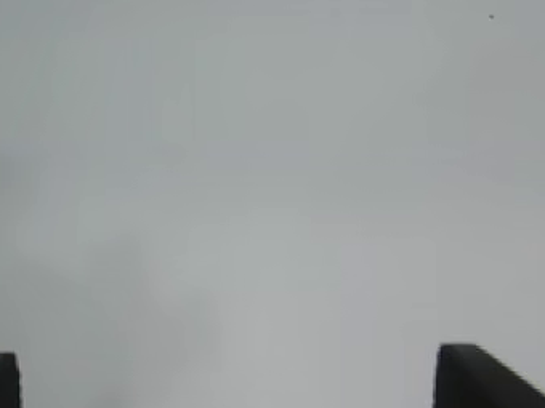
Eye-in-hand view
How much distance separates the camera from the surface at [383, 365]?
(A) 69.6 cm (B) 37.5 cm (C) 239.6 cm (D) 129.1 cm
B
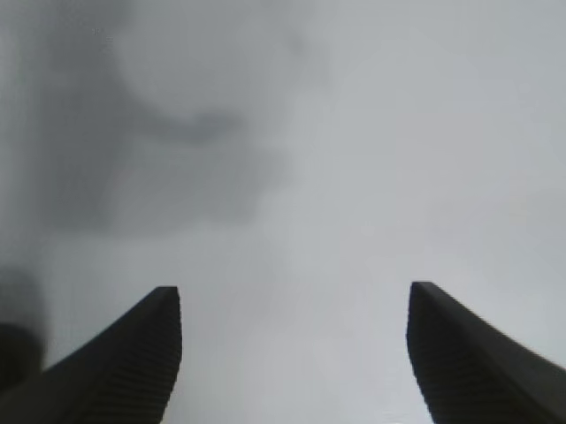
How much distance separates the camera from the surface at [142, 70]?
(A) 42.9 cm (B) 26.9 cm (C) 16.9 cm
B
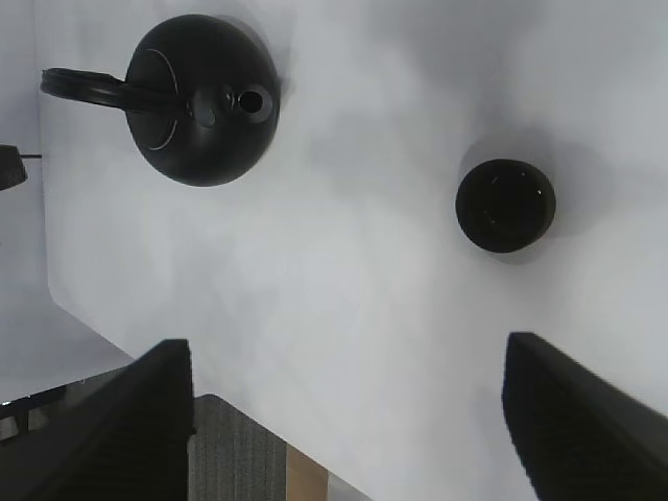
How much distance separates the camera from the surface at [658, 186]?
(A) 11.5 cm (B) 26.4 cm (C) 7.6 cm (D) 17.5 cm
B
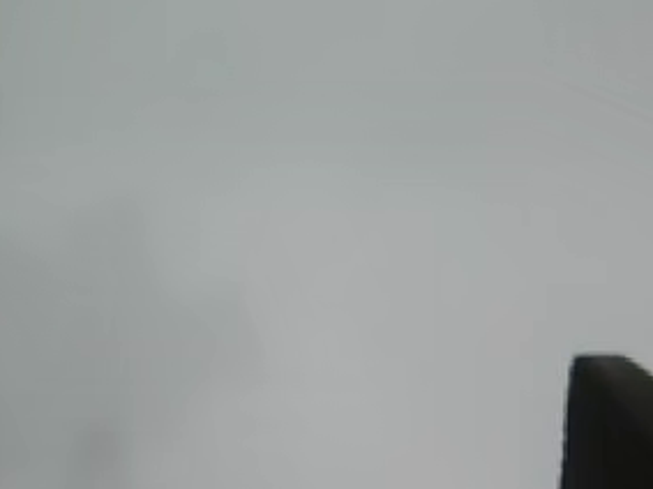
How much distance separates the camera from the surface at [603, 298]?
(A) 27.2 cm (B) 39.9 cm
B
